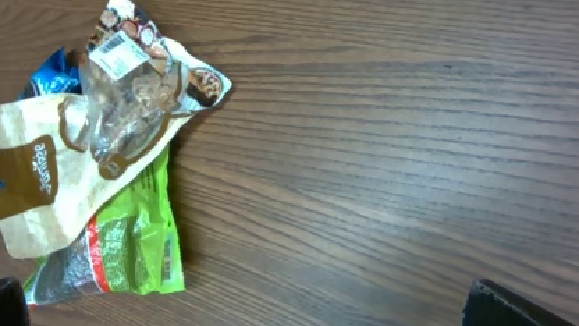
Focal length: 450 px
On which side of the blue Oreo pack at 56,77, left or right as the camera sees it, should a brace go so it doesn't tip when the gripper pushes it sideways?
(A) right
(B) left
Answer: B
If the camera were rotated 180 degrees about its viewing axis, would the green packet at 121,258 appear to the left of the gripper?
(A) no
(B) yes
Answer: A
